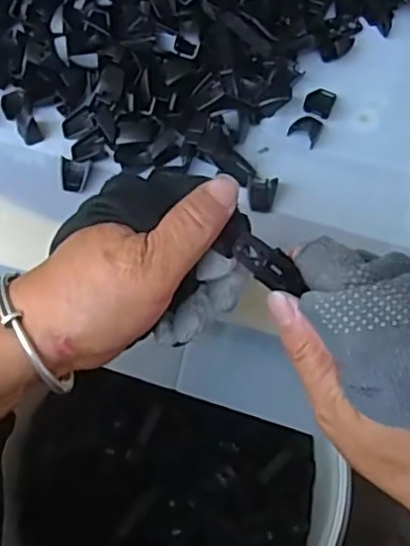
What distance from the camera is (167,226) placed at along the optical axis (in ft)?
0.917

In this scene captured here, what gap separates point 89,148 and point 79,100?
37mm

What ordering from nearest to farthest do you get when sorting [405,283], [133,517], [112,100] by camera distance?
[405,283] < [112,100] < [133,517]

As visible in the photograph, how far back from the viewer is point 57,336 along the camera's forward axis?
27.4 centimetres

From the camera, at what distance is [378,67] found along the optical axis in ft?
1.502

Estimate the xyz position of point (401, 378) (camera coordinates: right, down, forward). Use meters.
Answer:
(0.074, 0.039, 0.255)

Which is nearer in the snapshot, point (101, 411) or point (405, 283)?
point (405, 283)

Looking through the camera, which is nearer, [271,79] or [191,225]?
[191,225]

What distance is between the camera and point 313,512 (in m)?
0.620

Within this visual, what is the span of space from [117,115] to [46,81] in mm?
53

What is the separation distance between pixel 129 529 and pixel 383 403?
1.241 ft

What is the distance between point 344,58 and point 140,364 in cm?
25.4

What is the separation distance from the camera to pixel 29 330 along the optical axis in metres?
0.277

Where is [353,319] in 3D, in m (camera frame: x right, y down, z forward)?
(0.057, 0.018, 0.258)

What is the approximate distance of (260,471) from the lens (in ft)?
2.011

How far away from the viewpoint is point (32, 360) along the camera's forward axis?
0.280m

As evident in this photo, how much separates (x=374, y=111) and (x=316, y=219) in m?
0.095

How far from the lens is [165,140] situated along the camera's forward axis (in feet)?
1.375

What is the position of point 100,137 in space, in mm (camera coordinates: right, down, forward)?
(-69, -90, 431)

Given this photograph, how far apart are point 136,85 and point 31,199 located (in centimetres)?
10.1

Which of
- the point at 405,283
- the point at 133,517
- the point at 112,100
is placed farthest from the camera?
the point at 133,517

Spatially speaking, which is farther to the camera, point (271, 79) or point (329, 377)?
point (271, 79)

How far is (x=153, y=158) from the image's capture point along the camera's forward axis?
1.381 ft
